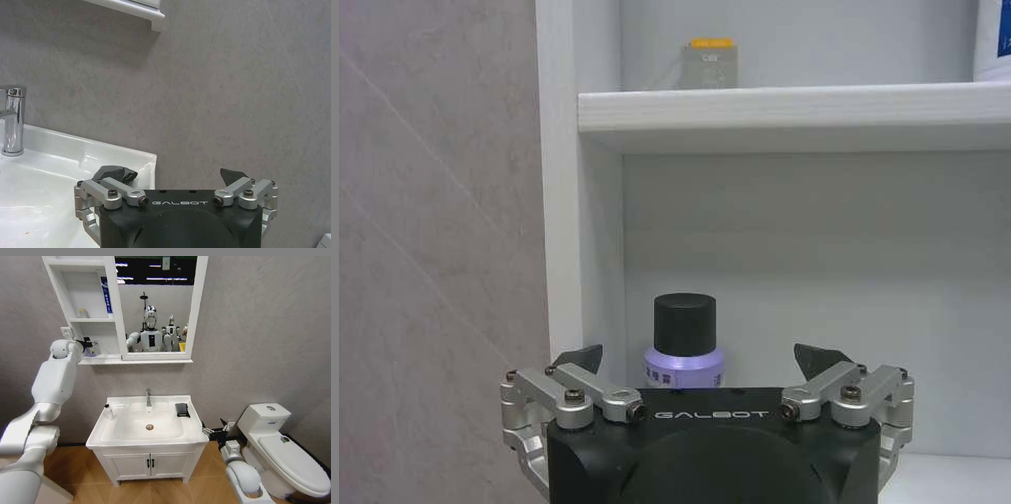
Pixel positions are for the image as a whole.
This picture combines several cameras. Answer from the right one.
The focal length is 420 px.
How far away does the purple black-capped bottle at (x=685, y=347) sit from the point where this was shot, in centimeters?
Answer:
22 cm
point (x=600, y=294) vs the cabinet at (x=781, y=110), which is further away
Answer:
point (x=600, y=294)
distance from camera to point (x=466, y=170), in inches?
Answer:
12 in
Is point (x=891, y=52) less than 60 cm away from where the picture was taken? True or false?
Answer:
true
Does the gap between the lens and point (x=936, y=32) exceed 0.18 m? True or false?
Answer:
true
